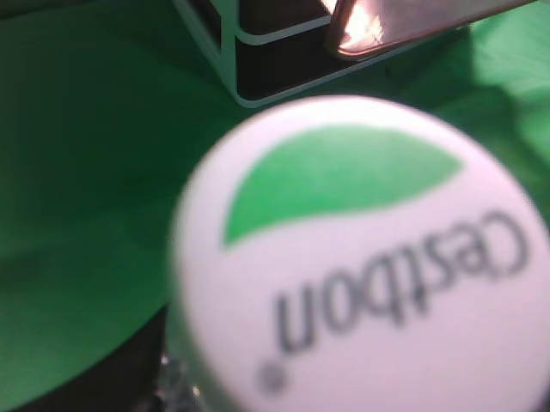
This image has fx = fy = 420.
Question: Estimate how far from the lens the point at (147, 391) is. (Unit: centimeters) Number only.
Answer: 6.6

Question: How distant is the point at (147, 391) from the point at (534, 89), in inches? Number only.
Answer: 23.5

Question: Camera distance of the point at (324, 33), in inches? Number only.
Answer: 18.7

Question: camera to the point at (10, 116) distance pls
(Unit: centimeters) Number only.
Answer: 45.6

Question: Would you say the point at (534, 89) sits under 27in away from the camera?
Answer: yes

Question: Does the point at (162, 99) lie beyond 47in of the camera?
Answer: no

